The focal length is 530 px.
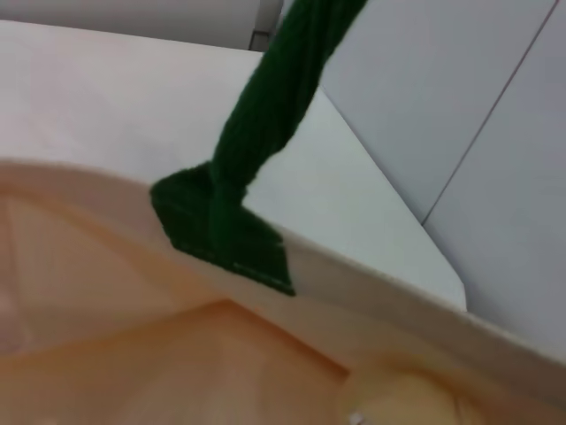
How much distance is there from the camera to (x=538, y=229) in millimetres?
380

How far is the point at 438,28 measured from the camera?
17.87 inches

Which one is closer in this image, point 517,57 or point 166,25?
point 517,57

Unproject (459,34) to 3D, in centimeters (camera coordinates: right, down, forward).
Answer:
(13.6, -14.4, 43.3)

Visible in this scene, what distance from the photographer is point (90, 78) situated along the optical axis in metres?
0.491

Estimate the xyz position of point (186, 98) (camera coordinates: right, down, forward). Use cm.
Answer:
(-9.8, -11.0, 51.2)

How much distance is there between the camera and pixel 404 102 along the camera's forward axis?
1.629 ft

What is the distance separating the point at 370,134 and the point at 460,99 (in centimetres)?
12.4

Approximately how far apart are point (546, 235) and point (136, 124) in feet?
1.091

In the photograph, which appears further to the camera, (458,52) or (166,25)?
(166,25)

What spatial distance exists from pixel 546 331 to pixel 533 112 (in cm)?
15.3

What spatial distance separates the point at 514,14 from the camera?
38.6 cm

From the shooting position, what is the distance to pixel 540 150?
1.225 ft

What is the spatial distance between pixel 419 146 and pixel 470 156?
0.060 meters

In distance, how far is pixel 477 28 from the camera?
417 millimetres

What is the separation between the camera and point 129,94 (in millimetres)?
491

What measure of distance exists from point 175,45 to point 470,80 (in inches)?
12.23

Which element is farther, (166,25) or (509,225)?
(166,25)

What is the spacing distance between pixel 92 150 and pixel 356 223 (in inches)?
8.56

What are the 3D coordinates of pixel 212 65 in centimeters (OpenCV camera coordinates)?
(-8.2, -15.9, 57.6)

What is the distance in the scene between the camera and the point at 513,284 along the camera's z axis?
401 millimetres
